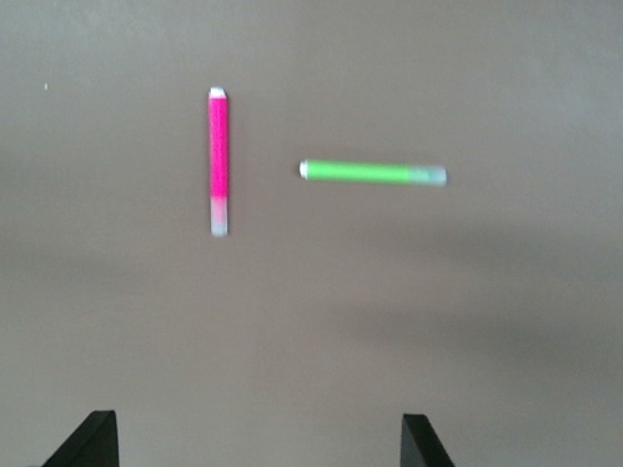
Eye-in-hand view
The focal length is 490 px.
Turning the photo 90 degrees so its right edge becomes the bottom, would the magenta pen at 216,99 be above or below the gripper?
above
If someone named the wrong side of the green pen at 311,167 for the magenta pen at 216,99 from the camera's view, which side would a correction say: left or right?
left
